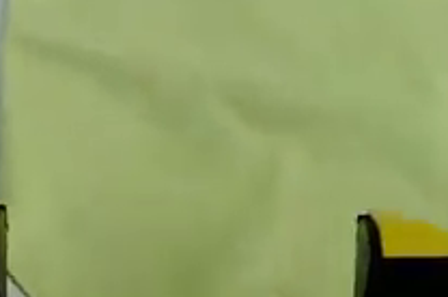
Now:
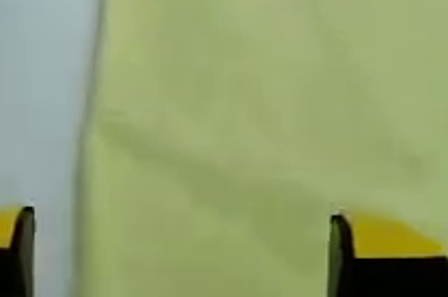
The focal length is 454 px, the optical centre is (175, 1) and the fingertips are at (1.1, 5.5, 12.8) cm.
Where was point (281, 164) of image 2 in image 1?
[172, 61]
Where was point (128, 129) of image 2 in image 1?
[40, 46]
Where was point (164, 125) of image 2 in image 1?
[72, 42]
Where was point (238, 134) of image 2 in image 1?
[137, 44]
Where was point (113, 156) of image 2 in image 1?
[26, 65]
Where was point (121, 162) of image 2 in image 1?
[32, 72]
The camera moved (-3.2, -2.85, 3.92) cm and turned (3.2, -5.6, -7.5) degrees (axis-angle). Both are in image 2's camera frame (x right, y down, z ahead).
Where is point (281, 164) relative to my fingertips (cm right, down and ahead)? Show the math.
In image 1: (172, 61)
Lens distortion: too large to triangulate
Depth ~ 17.3 cm
Right of the camera ~ 4.3 cm
Down from the camera ~ 6.7 cm
From the fingertips = (right, down, depth) - fingertips = (4.3, 6.7, 17.3) - (1.1, 5.5, 12.8) = (3.2, 1.2, 4.5) cm
Is that point where the fingertips would close? no
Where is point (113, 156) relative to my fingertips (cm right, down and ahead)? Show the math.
In image 1: (26, 65)
Lens distortion: small
With the camera's turn undone = (26, 65) rotated by (-3.2, 5.6, 7.5) degrees = (64, 72)
Shift in y = 72 - 156 = -84 px
Pixels from centre = 72 - 1 = 71 px
Depth = (focal length * move down - pixels from centre * move ahead) / shift = (454 * (-2.85) - 71 * 3.92) / (-84) = (-1293.9 - 278.32) / (-84) = -1572.22 / (-84) = 18.7 cm
Right of the camera ~ -2.7 cm
Down from the camera ~ 6.7 cm
From the fingertips = (right, down, depth) - fingertips = (-2.7, 6.7, 18.7) - (1.1, 5.5, 12.8) = (-3.8, 1.2, 5.9) cm
Is that point where the fingertips would close? no
